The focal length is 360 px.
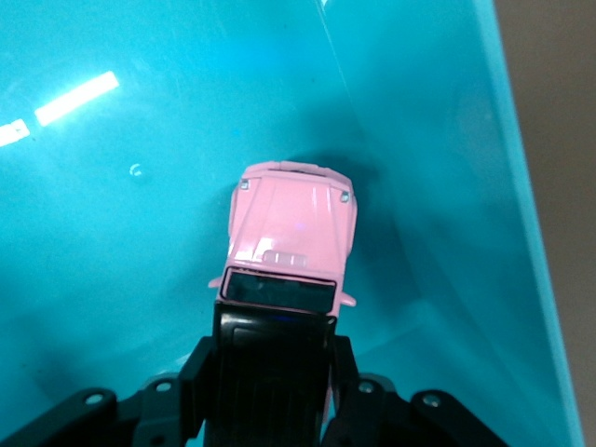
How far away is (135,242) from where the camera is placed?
19.2cm

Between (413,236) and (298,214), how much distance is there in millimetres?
75

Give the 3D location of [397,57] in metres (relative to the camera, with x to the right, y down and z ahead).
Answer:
(0.035, -0.060, 0.128)

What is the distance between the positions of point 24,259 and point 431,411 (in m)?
0.203

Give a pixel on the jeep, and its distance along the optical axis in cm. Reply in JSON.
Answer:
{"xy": [290, 232], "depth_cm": 14.5}

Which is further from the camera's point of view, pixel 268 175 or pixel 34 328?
pixel 34 328

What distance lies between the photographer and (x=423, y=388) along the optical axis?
195 millimetres

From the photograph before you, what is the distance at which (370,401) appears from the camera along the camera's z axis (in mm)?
109

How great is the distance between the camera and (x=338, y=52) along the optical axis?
0.570 feet

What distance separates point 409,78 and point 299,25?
7.4 cm

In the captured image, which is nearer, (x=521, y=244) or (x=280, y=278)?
(x=521, y=244)

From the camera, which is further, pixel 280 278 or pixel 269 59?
pixel 269 59

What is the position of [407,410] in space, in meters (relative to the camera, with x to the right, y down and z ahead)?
(0.033, 0.057, 0.110)

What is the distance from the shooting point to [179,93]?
17.5 centimetres

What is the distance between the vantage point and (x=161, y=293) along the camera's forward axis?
202 millimetres

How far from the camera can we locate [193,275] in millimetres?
201

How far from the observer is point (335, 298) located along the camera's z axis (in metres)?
0.142

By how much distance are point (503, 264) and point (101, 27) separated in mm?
195
